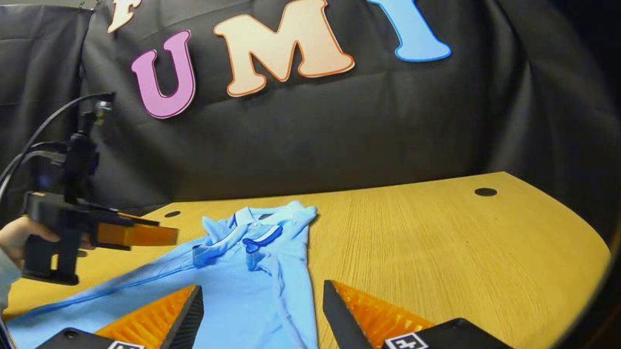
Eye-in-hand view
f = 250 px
What's the camera depth reading for the spot at (408,180)?
(A) 52 inches (B) 25 inches
Answer:
B
How far back from the lens is the spot at (423,236)?
(A) 25 inches (B) 13 inches
Answer:
B
Please give distance of the spot at (299,293) from the spot at (255,79).
(A) 10 inches (B) 24 inches (C) 16 inches
Answer:
B
I'd like to know the distance between the spot at (408,180) and the spot at (143,296).
(A) 13 inches (B) 26 inches
Answer:
B
